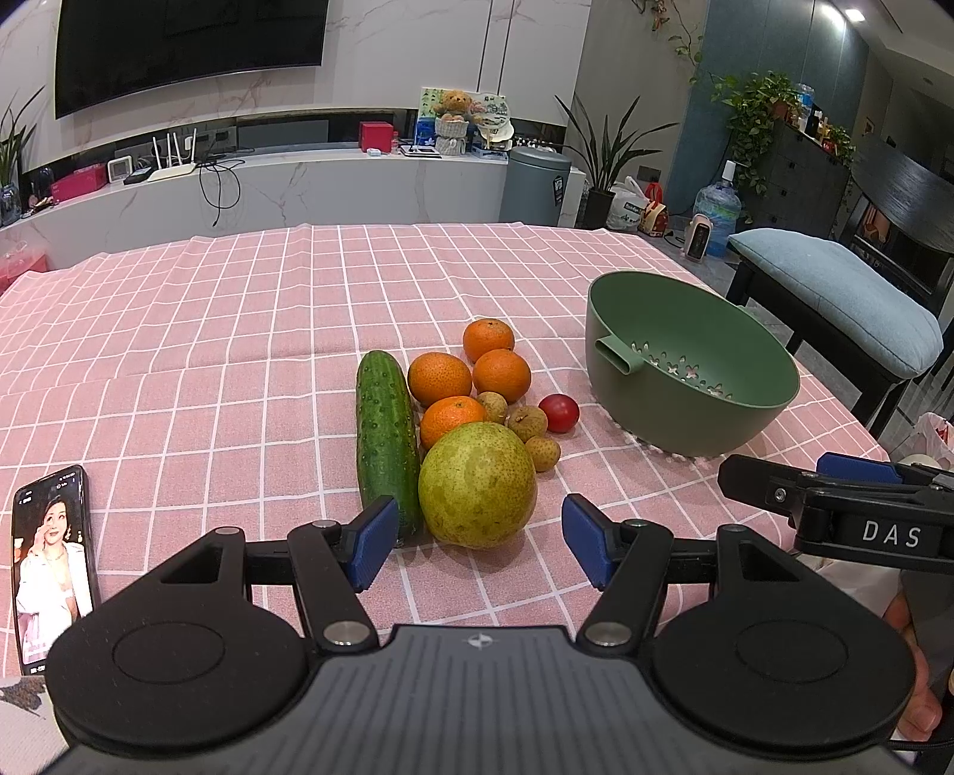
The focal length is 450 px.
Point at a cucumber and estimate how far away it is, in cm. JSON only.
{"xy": [385, 436], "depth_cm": 23.8}
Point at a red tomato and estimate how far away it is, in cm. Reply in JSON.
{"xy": [559, 413], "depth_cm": 31.0}
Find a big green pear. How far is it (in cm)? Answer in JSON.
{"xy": [477, 484], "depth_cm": 20.0}
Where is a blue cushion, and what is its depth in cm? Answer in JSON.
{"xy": [835, 293], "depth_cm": 53.6}
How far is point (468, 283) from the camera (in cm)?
49.1
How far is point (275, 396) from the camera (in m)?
0.308
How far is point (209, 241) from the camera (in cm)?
51.9
